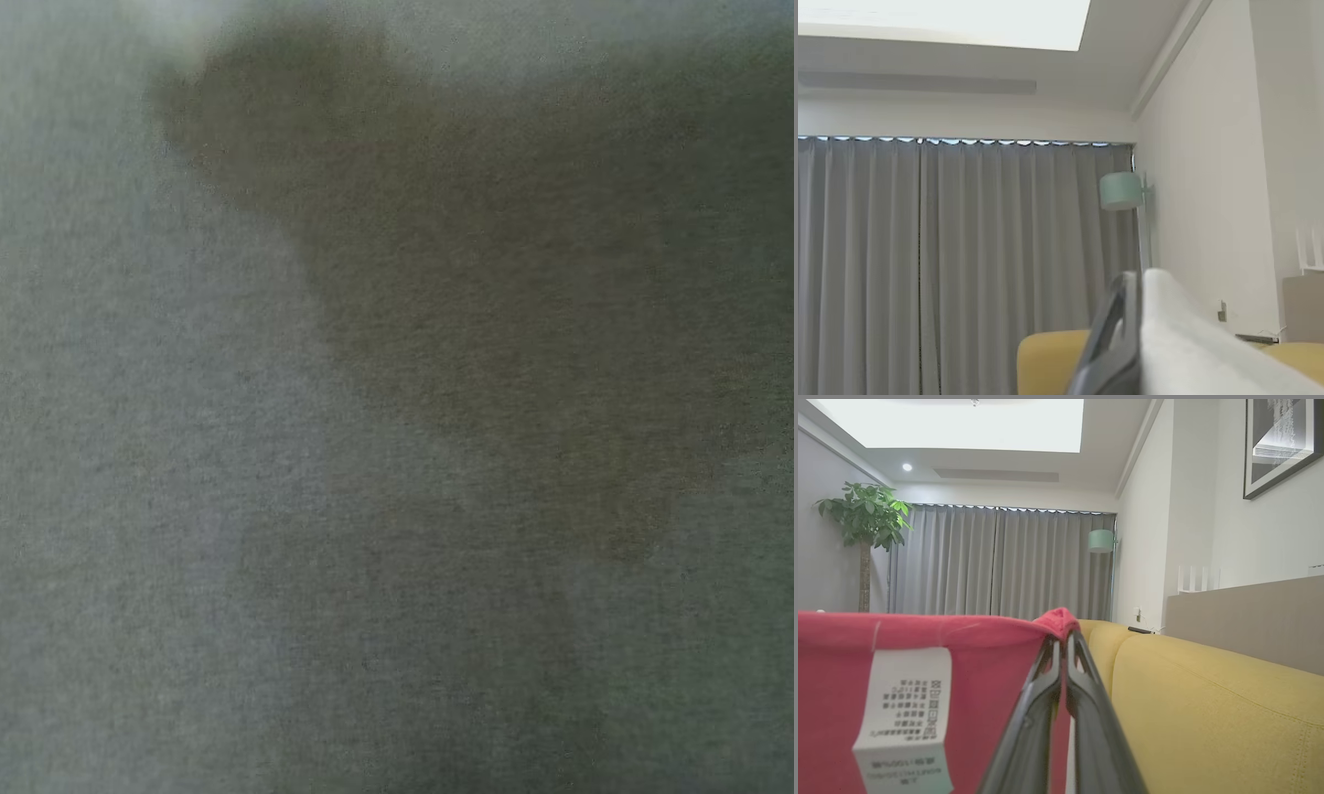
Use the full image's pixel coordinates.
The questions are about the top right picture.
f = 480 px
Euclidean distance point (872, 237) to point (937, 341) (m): 0.8
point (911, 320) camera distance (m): 3.4
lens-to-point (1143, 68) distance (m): 3.2
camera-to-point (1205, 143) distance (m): 2.3
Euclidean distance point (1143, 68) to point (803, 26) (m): 1.9
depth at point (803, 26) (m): 2.9
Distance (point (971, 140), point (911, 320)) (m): 1.3
